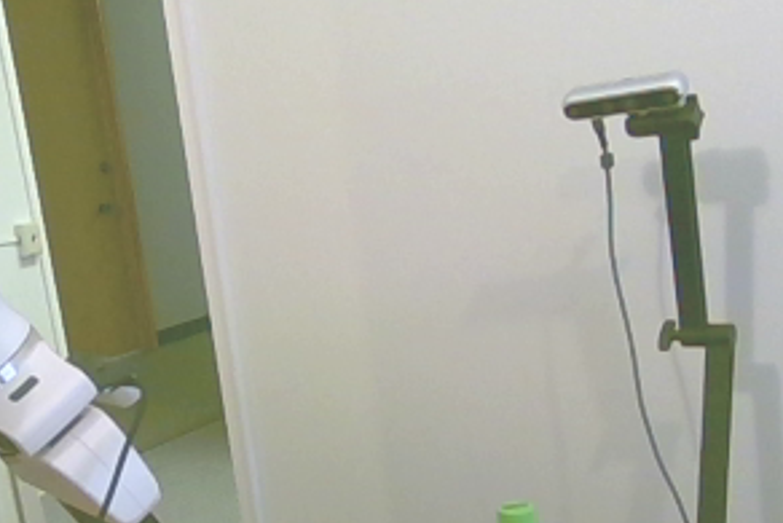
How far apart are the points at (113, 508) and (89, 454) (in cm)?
3.8
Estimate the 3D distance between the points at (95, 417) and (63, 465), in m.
0.038
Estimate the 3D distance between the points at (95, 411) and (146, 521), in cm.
9.9
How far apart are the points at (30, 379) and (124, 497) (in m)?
0.098
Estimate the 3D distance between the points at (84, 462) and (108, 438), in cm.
2.2
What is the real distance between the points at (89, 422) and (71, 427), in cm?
1.2
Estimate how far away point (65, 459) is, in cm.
66.7
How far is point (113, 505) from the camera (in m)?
0.680
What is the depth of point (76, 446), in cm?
67.1
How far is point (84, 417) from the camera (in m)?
0.681
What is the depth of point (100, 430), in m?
0.677
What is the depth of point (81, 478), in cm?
66.9
